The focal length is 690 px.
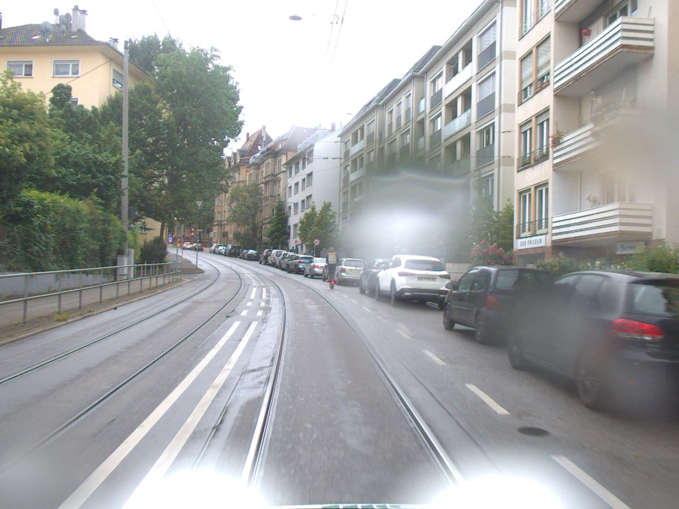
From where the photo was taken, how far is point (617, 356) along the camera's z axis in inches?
277

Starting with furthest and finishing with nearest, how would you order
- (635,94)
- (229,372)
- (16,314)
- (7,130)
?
(635,94), (7,130), (16,314), (229,372)

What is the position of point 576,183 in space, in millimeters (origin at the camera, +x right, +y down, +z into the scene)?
(8995, -2574, 26032)

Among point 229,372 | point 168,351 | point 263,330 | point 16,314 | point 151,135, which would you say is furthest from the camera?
point 151,135

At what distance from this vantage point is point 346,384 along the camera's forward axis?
26.5 ft

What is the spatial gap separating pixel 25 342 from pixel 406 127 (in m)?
48.7

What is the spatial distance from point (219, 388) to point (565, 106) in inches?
862

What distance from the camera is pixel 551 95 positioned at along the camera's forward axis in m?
26.3

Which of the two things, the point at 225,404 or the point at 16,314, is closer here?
the point at 225,404

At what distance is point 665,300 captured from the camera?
752cm

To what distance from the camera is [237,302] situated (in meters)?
20.2

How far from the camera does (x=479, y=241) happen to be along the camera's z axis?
3649 centimetres

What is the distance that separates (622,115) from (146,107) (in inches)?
1580

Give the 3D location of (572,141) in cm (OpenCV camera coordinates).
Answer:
(836, -386, 2457)

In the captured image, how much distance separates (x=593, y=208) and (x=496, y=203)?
1547cm

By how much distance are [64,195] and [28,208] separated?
6.04 metres

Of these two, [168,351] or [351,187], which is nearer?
[168,351]

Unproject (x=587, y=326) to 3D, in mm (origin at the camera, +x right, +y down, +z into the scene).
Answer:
(2794, 772, 7712)

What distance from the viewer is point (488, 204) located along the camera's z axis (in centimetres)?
3650

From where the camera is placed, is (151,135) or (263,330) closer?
(263,330)

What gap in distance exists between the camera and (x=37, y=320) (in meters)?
13.7

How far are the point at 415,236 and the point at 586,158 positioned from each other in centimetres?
1859

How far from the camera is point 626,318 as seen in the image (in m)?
7.17
